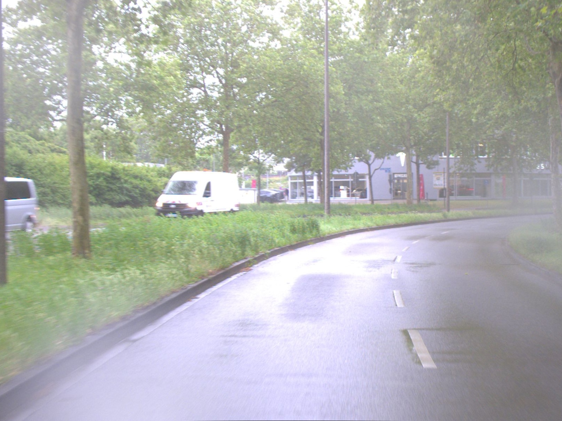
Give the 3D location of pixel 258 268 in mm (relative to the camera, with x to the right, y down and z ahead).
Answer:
(-437, 1135, 23746)

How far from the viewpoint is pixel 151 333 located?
42.4ft

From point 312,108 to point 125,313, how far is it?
2326 inches

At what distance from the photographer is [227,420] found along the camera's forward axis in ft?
26.8

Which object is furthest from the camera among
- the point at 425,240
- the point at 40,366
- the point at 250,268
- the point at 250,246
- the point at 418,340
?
the point at 425,240

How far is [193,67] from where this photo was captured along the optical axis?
6753 centimetres

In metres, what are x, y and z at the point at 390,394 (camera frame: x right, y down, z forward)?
(0.84, 1.41, 9.31)

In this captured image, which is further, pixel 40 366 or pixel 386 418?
pixel 40 366

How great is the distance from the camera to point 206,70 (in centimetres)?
6743

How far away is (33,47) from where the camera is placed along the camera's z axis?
1999 inches

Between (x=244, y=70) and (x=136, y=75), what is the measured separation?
44.0 ft

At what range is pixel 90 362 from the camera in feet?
33.8

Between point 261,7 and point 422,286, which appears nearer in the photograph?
point 422,286

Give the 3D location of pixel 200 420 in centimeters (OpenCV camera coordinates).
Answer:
(-55, 141, 815)

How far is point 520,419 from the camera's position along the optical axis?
8327mm

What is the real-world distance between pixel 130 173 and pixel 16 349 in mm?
65731

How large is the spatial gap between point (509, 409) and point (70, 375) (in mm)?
3471

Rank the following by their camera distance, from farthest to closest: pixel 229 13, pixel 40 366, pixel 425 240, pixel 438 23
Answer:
pixel 229 13
pixel 425 240
pixel 438 23
pixel 40 366

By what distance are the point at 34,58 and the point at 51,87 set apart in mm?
3846

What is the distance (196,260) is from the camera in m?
19.1

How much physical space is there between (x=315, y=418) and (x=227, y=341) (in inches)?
164

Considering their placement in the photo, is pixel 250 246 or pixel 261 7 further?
pixel 261 7

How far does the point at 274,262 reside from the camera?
2554 centimetres
